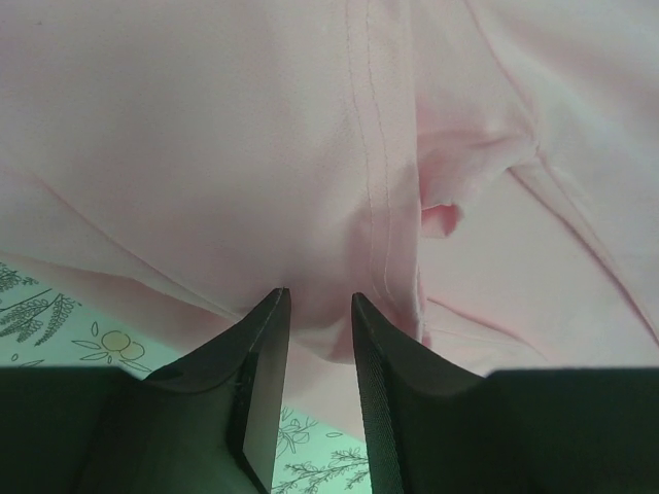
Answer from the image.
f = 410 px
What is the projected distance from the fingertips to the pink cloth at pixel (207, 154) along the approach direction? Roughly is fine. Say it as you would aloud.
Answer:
Three centimetres.
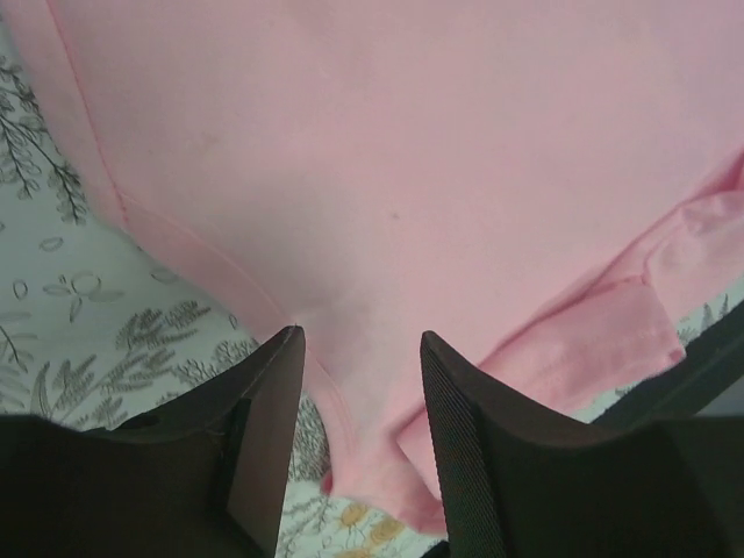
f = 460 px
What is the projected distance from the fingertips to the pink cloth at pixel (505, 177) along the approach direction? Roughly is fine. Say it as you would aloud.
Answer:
Eight centimetres.
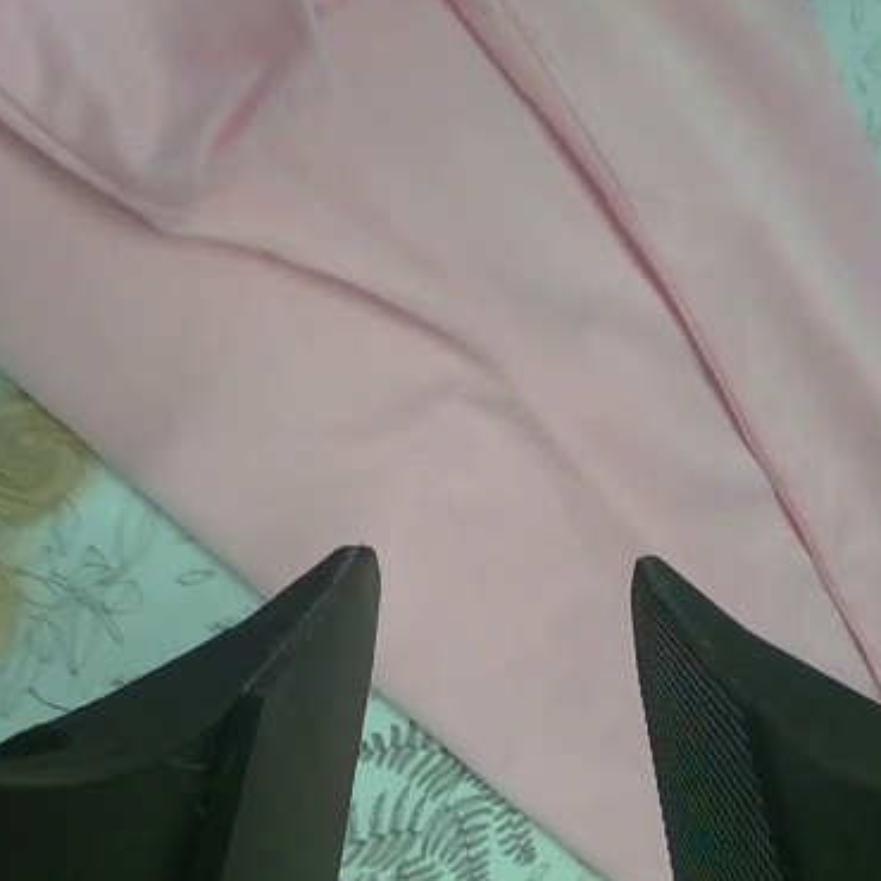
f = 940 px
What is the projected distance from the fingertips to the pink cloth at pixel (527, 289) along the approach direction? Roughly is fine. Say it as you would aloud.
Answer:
Thirteen centimetres.
